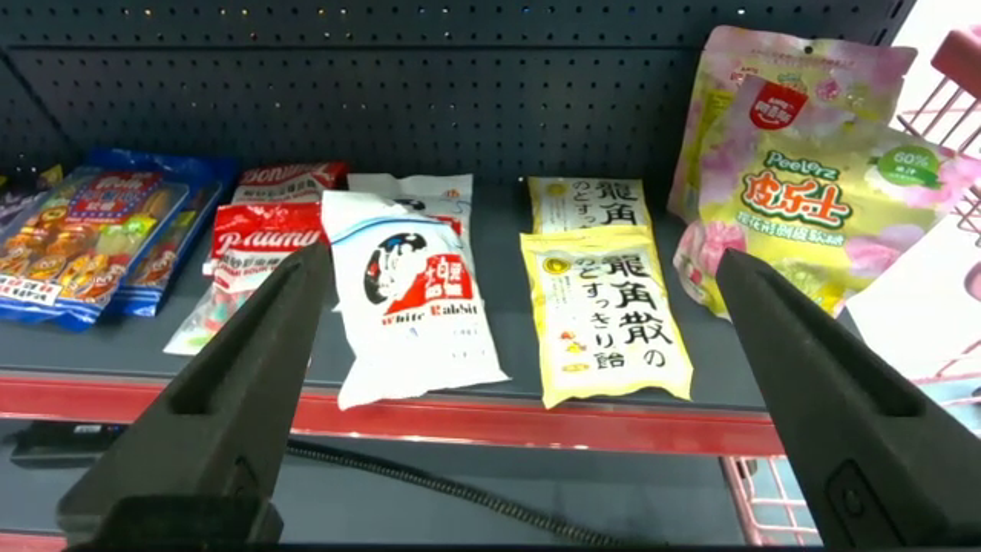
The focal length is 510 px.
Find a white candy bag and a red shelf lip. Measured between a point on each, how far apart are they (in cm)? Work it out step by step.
White candy bag: at (417, 330), depth ≈ 34.8 cm
Red shelf lip: at (624, 428), depth ≈ 34.9 cm
Gap across the image ≈ 15.8 cm
Depth gap = 34.9 - 34.8 = 0.1 cm
Distance = √(gap across the image² + depth gap²) = √(15.8² + 0.1²) = 15.8 cm
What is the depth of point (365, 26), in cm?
40.2
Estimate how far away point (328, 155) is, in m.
0.495
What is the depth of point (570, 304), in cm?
38.3
